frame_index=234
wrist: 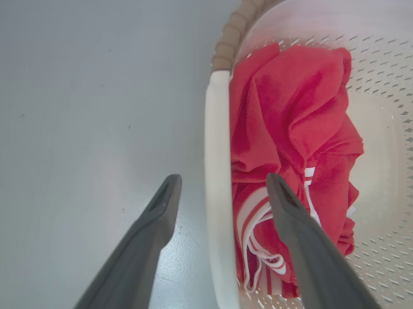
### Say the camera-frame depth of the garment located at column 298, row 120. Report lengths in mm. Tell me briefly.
About 149 millimeters from the camera.

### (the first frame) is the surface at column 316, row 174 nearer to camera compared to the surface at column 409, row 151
yes

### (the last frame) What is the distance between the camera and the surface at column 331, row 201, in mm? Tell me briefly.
It's roughly 172 millimeters from the lens.

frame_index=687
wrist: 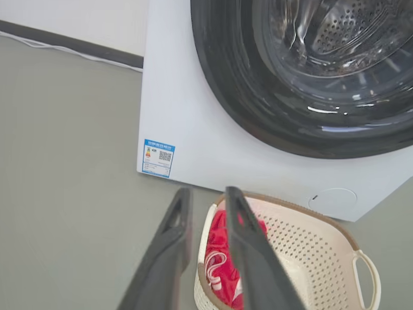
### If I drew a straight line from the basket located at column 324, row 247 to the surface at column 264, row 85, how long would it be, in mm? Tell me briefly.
approx 349 millimeters

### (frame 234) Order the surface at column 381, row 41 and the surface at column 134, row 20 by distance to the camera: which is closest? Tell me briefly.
Going with the surface at column 381, row 41.

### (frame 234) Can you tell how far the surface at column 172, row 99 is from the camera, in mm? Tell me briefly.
I'd estimate 260 millimeters.

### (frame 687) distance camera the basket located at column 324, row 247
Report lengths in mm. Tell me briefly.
Approximately 511 millimeters.

